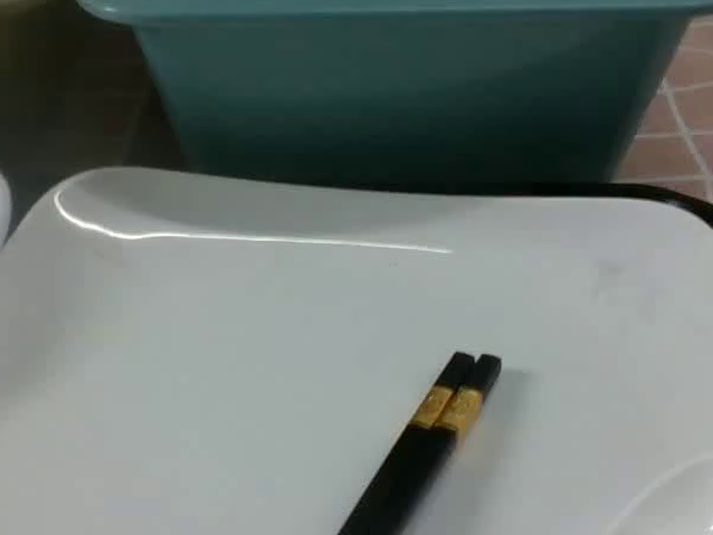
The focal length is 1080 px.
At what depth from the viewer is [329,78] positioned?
38.6 centimetres

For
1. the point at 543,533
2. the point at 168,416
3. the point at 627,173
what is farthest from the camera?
the point at 627,173

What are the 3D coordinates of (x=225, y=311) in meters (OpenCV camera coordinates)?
(-0.045, 0.015, 0.368)

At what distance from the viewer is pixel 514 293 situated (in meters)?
0.369

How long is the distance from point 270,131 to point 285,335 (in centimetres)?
9.1

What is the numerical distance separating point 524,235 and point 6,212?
182 mm

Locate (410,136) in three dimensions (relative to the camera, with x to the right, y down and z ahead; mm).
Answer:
(20, -49, 410)

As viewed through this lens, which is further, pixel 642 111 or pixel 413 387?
pixel 642 111

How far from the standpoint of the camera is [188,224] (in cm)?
39.7

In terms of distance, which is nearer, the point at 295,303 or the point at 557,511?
the point at 557,511

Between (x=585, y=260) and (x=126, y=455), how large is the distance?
16.8 centimetres

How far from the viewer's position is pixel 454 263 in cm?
38.2

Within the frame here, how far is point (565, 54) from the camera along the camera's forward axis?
377 mm

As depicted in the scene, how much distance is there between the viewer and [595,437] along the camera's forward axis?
317 millimetres

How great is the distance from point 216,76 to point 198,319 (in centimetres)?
8.8

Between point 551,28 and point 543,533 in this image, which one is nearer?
point 543,533

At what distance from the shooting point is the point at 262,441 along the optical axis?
0.319 m

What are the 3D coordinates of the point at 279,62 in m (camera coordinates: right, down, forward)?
(-0.027, -0.071, 0.381)

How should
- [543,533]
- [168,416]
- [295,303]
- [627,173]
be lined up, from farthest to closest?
[627,173] → [295,303] → [168,416] → [543,533]

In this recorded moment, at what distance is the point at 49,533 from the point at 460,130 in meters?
0.210

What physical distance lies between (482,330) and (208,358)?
9.0cm

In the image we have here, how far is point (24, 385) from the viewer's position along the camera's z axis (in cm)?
34.3

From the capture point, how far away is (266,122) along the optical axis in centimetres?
40.5
